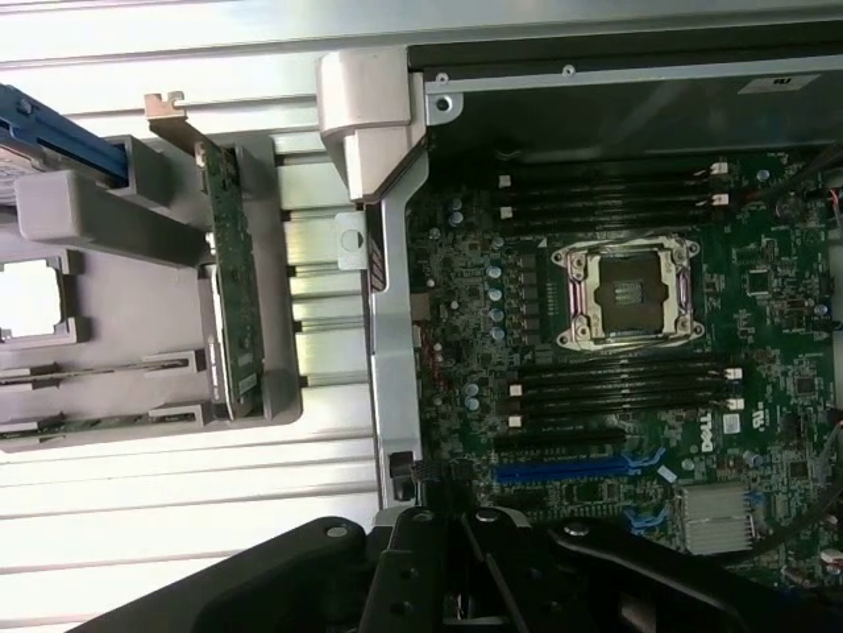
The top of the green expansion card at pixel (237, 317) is eight centimetres above the work surface.
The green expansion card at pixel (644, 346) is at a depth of thirty-five centimetres.
